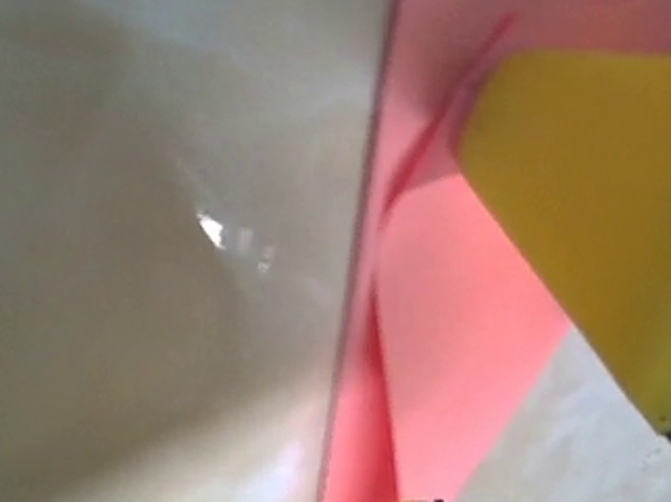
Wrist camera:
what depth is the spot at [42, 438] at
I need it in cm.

about 8.6cm

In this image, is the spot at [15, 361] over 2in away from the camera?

yes

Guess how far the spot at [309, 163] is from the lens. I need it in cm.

about 9.0cm

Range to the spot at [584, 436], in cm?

about 17.2cm

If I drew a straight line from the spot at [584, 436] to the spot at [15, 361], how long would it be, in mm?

about 127mm

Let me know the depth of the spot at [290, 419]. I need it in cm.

about 10.9cm

